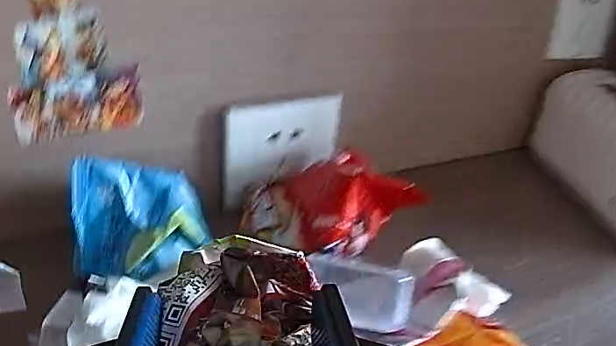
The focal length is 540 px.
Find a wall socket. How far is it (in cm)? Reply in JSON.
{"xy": [279, 138], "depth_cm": 38.1}
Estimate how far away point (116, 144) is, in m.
0.36
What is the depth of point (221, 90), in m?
0.36
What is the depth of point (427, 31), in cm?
37.4
